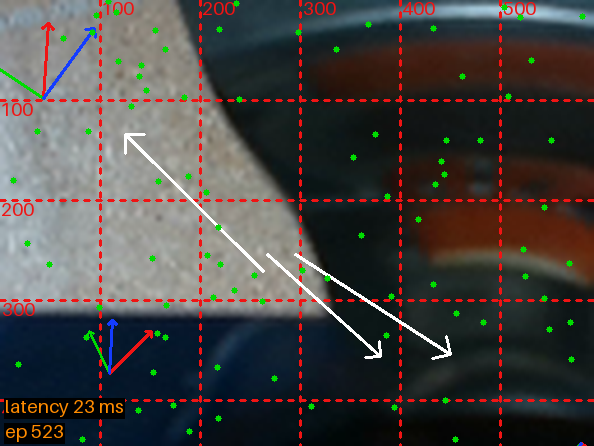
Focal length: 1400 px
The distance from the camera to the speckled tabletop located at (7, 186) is 10.5 in.
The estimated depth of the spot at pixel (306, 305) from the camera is 10.6 in.
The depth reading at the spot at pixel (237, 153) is 10.4 in.
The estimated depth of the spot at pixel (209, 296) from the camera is 10.6 in.
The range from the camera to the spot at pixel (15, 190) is 10.5 in.
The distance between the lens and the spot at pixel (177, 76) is 10.3 in.
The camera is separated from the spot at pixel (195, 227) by 10.5 in.
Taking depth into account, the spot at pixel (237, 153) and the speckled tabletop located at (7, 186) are 1.7 in apart.
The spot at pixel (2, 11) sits 10.2 in from the camera.
